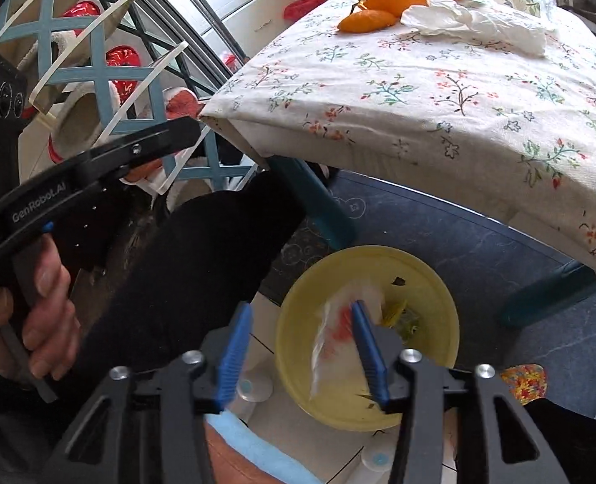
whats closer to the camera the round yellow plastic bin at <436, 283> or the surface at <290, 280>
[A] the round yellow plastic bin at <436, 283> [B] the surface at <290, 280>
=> [A] the round yellow plastic bin at <436, 283>
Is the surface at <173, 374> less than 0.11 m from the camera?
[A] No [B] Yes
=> [B] Yes
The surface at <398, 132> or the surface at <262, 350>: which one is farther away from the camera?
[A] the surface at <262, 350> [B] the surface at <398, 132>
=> [A] the surface at <262, 350>
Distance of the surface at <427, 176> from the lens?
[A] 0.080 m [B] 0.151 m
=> [B] 0.151 m
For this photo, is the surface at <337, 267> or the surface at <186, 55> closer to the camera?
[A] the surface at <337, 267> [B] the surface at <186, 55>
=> [A] the surface at <337, 267>
